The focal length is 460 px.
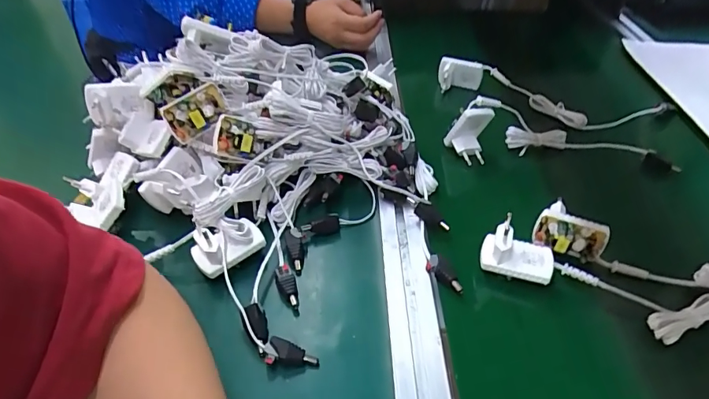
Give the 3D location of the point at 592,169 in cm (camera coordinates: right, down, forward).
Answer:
(28.8, -3.7, 55.6)

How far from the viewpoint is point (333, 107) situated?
18.87 inches

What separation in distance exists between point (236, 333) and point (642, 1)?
0.930 meters

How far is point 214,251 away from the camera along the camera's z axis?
1.273ft

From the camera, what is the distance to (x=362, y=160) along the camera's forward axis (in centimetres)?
47.0

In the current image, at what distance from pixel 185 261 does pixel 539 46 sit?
89.3 cm

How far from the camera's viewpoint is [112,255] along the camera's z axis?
30.0 cm

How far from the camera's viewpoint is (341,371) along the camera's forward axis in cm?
35.0

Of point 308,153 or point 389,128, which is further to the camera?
point 389,128

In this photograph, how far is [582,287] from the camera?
40.7 cm

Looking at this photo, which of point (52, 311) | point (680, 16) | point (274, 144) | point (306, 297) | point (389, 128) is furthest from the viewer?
point (680, 16)

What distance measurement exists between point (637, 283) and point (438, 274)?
0.620ft

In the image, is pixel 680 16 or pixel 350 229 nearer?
pixel 350 229

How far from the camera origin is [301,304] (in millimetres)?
391

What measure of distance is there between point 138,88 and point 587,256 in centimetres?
46.0

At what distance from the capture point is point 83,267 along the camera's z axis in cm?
27.0

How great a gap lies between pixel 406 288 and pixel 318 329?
87 millimetres

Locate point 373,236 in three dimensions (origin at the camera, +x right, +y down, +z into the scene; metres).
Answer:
(0.019, 0.036, 0.450)

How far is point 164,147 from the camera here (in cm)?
46.2

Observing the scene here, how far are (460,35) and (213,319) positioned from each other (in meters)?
0.766

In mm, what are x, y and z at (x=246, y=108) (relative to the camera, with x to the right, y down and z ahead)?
(-107, -91, 460)

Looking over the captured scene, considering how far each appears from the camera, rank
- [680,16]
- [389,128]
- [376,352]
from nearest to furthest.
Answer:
[376,352], [389,128], [680,16]

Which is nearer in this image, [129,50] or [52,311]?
[52,311]
